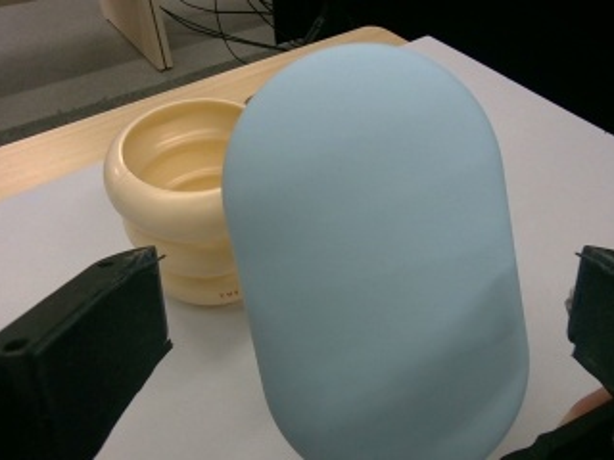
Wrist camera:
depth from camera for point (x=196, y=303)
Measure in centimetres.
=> 27.1cm
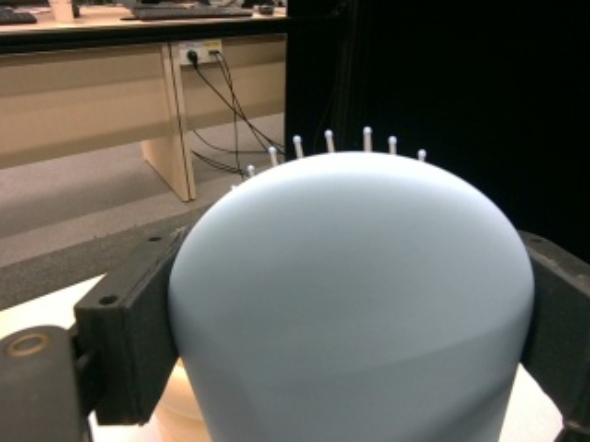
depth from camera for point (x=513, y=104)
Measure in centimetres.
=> 99.7cm
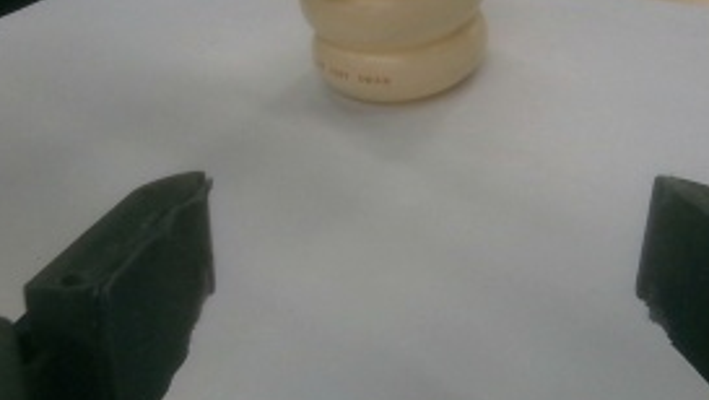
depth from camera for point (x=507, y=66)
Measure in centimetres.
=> 32.4cm
